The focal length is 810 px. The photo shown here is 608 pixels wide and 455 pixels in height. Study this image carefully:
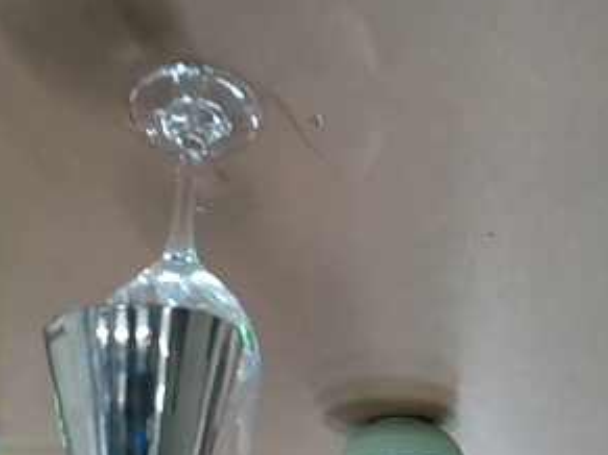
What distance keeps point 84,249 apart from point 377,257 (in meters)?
0.195

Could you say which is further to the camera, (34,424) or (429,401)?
(34,424)

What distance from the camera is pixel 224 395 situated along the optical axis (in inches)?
6.00

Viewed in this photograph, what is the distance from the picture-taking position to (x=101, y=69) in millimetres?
387

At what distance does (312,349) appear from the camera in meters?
0.677

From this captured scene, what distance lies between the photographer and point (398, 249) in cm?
53.5

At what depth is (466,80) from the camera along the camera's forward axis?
39.8 centimetres

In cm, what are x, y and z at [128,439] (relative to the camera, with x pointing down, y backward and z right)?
(3.8, -13.9, -3.1)

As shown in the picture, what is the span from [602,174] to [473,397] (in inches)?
14.05

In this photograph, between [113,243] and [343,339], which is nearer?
[113,243]

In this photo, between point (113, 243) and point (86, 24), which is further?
point (113, 243)

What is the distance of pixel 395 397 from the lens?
2.537 feet

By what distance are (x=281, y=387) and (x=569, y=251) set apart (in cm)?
31.6

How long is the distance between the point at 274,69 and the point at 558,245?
0.774ft

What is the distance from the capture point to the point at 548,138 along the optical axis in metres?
0.438

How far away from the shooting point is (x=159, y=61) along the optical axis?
1.260 ft

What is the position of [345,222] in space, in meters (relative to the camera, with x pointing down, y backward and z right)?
(-0.002, -0.505, 0.024)
